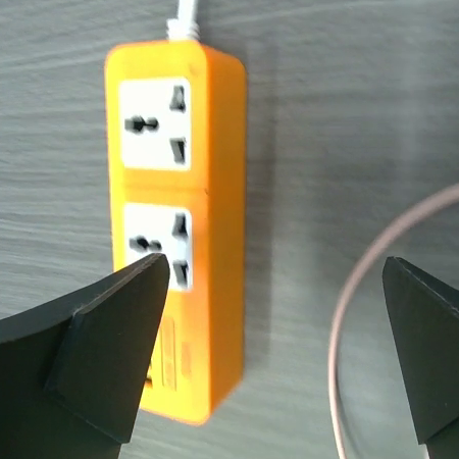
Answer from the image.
the orange power strip at 171,230 approach-axis distance ahead of gripper (inches): 0.7
gripper lateral delta to the orange power strip at 171,230 (inches; use signs: + is right): -1.6
